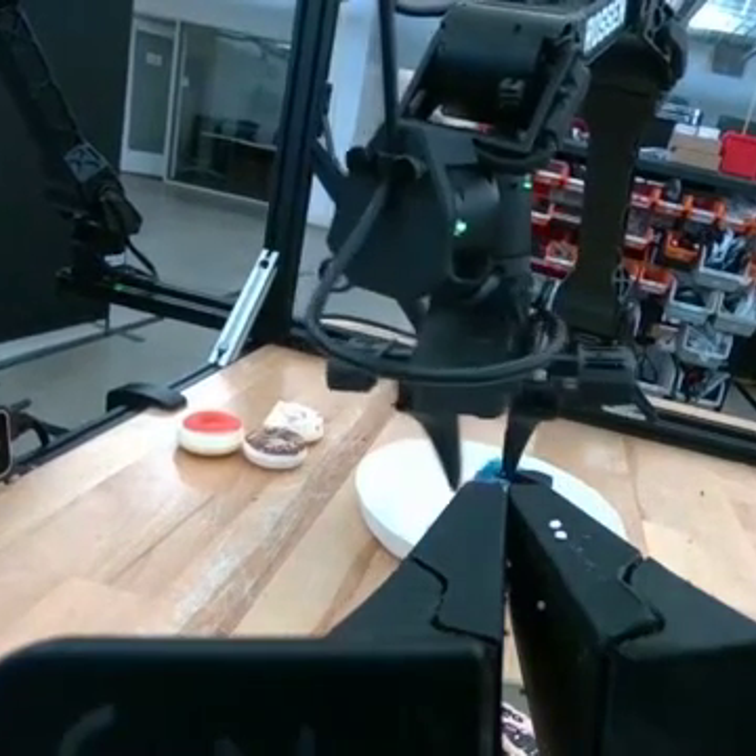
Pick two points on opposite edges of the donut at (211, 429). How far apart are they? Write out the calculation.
Physical span ≈ 4.5 cm
Opposite edges: (179, 432), (242, 432)
Apparent span = 242 − 179 = 63 px
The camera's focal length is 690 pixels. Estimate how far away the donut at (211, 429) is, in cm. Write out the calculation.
Depth = focal length × physical span / apparent span = 690 × 4.5 / 63 = 49.3 cm
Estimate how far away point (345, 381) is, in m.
0.416
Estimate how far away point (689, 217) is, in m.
2.138
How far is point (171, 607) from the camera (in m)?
0.350
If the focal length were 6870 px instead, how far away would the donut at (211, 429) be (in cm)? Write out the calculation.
Depth = focal length × physical span / apparent span = 6870 × 4.5 / 63 = 490.7 cm
